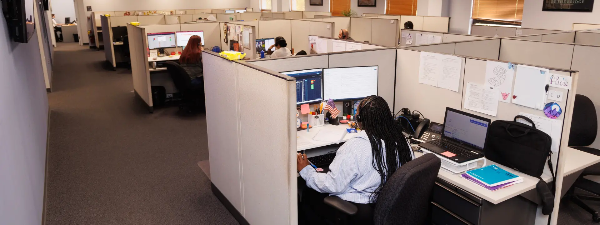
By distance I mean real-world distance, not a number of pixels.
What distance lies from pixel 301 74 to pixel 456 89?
99 centimetres

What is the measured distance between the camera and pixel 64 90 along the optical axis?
22.0 feet

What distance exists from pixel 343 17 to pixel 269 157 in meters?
4.86

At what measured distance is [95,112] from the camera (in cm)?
538

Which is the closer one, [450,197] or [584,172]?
[450,197]

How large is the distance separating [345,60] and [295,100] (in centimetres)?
108

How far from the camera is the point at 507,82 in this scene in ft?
7.00

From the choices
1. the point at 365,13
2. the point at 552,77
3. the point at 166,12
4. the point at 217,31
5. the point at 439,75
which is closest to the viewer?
the point at 552,77

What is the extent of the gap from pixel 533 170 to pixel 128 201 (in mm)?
2667

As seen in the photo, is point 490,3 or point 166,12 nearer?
point 490,3

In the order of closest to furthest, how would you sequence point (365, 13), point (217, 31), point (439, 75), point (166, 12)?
point (439, 75) → point (217, 31) → point (365, 13) → point (166, 12)

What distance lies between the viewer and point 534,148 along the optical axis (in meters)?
1.97

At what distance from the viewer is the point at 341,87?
2840 millimetres

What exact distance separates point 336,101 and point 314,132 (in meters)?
0.36

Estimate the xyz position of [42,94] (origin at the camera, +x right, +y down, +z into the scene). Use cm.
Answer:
(-296, -21, 455)

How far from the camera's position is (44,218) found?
8.73ft

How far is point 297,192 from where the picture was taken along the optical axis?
258cm

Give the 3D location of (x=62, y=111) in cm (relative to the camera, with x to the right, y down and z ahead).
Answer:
(-324, -1, 541)

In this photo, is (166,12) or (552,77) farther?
(166,12)

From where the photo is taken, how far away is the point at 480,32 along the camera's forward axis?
18.2ft

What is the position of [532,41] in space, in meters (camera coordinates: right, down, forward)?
(1.80, -0.55, 3.07)

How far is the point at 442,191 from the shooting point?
2129 mm

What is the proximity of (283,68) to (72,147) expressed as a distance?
2.74 metres
